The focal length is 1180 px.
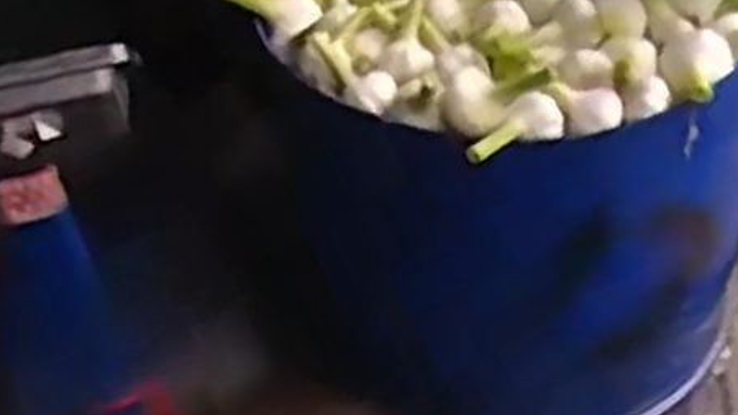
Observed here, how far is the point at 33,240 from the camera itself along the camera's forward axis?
187.9 centimetres

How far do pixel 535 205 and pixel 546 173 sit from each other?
4.3cm

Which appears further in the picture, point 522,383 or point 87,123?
point 522,383

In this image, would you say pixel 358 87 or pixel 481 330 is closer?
pixel 358 87

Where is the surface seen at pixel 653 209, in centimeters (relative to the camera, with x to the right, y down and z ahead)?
(29.2, 0.2, 118.9)

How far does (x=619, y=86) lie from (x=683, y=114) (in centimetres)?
6.8

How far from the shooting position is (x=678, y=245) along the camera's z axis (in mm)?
1239

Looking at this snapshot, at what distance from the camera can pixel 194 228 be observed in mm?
1781

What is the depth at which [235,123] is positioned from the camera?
5.405 ft

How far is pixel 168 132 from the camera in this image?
1669mm

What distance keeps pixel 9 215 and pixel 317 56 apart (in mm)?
330

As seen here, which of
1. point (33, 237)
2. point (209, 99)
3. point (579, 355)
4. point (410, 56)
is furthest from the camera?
point (33, 237)

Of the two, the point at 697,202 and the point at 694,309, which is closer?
the point at 697,202

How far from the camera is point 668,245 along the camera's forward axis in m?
1.24

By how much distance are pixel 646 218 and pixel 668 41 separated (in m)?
0.18

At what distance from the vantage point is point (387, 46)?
4.085 ft

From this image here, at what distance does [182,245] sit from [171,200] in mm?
84

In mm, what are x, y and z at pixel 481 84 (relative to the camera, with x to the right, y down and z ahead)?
(106, -116, 1112)

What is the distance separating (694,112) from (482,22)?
0.816ft

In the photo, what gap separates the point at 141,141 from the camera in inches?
66.44

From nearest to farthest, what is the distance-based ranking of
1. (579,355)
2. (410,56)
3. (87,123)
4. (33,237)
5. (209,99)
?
(87,123)
(410,56)
(579,355)
(209,99)
(33,237)

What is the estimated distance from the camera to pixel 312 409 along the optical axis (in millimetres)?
1448

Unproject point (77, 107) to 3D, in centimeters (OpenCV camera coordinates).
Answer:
(-25.5, -8.9, 108.8)
